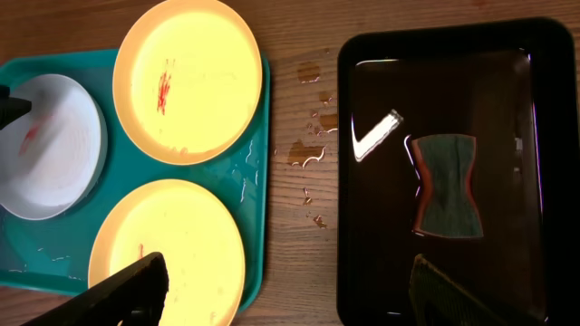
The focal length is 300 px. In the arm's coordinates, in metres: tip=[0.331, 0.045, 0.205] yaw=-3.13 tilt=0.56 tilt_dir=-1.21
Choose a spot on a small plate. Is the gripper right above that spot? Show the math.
Small plate: at (53, 141)
Spot straight below the gripper: (331, 214)
Error right in the picture ~ -0.368 m
Error up in the picture ~ 0.086 m
Picture right, in the arm's axes = (cos(yaw), sin(yaw)) = (cos(-3.13), sin(-3.13)) = (-1.000, -0.012)
Picture up, in the arm's axes = (-sin(yaw), cos(yaw)) = (0.012, -1.000)
Move = error right * picture right + error up * picture up = -0.368 * (-1.000, -0.012) + 0.086 * (0.012, -1.000) = (0.369, -0.082) m
Goal = tip + move = (0.331, 0.045) + (0.369, -0.082) = (0.700, -0.037) m
Distance to move = sqrt(0.369**2 + (-0.082)**2) = 0.378 m
Lined up (within 0.02 m)? 0.378 >= 0.02, so no
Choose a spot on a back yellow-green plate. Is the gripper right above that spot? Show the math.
Back yellow-green plate: at (169, 218)
Spot straight below the gripper: (331, 214)
Error right in the picture ~ -0.182 m
Error up in the picture ~ -0.010 m
Picture right, in the arm's axes = (cos(yaw), sin(yaw)) = (cos(-3.13), sin(-3.13)) = (-1.000, -0.012)
Picture up, in the arm's axes = (-sin(yaw), cos(yaw)) = (0.012, -1.000)
Move = error right * picture right + error up * picture up = -0.182 * (-1.000, -0.012) + (-0.010) * (0.012, -1.000) = (0.182, 0.012) m
Goal = tip + move = (0.331, 0.045) + (0.182, 0.012) = (0.513, 0.057) m
Distance to move = sqrt(0.182**2 + 0.012**2) = 0.182 m
Lined up (within 0.02 m)? 0.182 >= 0.02, so no
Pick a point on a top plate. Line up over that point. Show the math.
Top plate: at (188, 73)
Spot straight below the gripper: (331, 214)
Error right in the picture ~ -0.164 m
Error up in the picture ~ 0.159 m
Picture right, in the arm's axes = (cos(yaw), sin(yaw)) = (cos(-3.13), sin(-3.13)) = (-1.000, -0.012)
Picture up, in the arm's axes = (-sin(yaw), cos(yaw)) = (0.012, -1.000)
Move = error right * picture right + error up * picture up = -0.164 * (-1.000, -0.012) + 0.159 * (0.012, -1.000) = (0.166, -0.157) m
Goal = tip + move = (0.331, 0.045) + (0.166, -0.157) = (0.497, -0.112) m
Distance to move = sqrt(0.166**2 + (-0.157)**2) = 0.228 m
Lined up already (within 0.02 m)? 0.228 >= 0.02, so no
